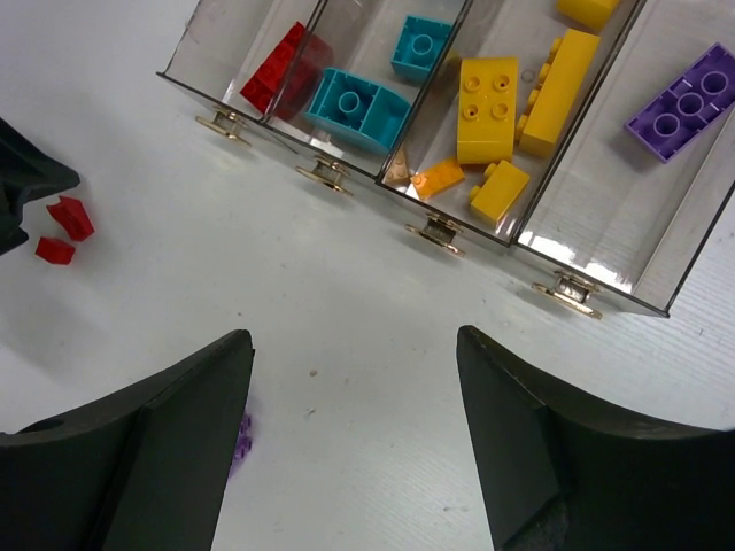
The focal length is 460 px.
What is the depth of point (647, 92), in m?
0.272
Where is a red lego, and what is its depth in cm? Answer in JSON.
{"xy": [70, 212], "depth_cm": 35.4}
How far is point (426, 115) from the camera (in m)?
0.261
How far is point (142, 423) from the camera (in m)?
0.078
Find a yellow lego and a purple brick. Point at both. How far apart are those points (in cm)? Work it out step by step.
Yellow lego: pixel (563, 74), depth: about 25.2 cm
Purple brick: pixel (703, 92), depth: about 24.4 cm
Offset across the image: about 7.5 cm
Depth offset = 25.2 - 24.4 = 0.8 cm
Straight-line distance = sqrt(offset across the image^2 + depth offset^2) = sqrt(7.5^2 + 0.8^2) = 7.5 cm
